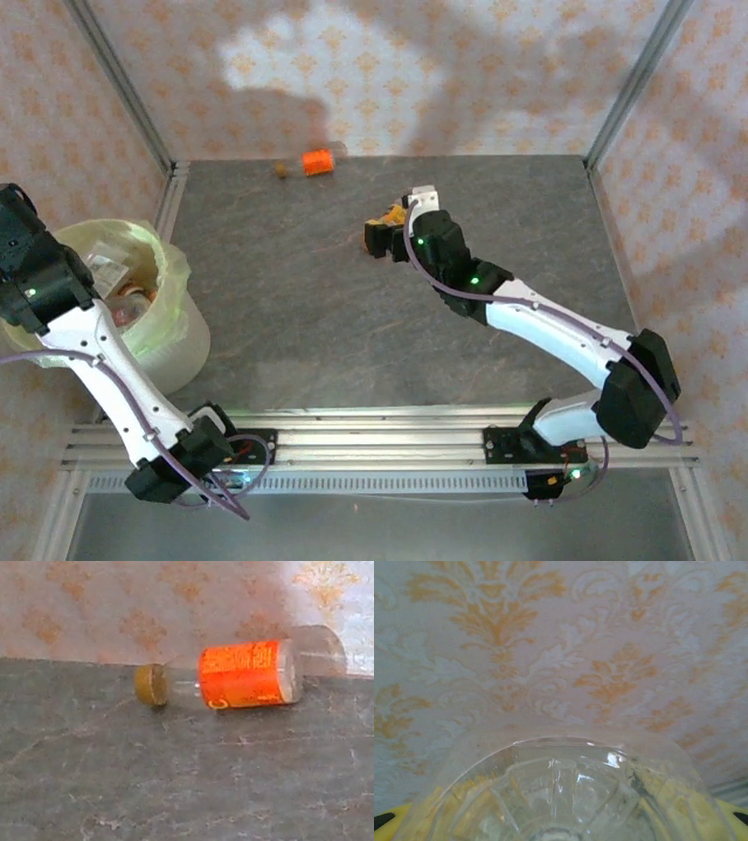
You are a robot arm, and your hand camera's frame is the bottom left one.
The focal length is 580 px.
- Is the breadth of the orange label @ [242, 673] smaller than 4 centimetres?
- nope
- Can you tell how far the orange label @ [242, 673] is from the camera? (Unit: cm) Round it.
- 52 centimetres
